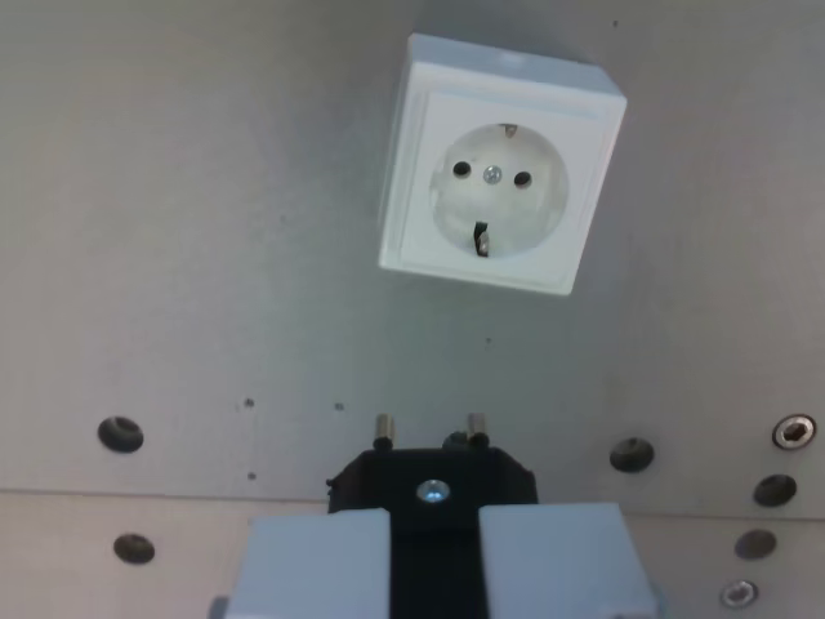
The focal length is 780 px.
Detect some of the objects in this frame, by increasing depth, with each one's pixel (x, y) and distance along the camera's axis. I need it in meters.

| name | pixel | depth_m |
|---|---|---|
| white power socket | [498, 168] | 0.236 |
| metal screw | [493, 174] | 0.237 |
| metal screw | [794, 432] | 0.321 |
| metal screw | [743, 593] | 0.362 |

